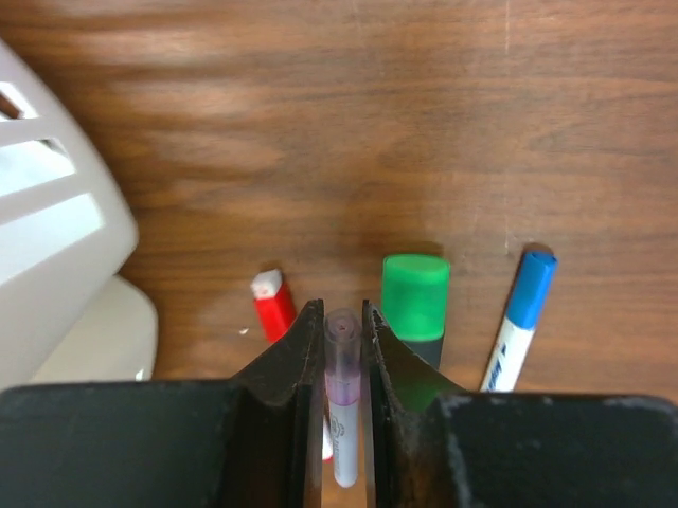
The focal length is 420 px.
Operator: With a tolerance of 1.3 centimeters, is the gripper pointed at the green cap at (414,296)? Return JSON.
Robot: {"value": false}
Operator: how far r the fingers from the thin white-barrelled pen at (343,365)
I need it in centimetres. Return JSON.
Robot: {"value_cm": 2.2}
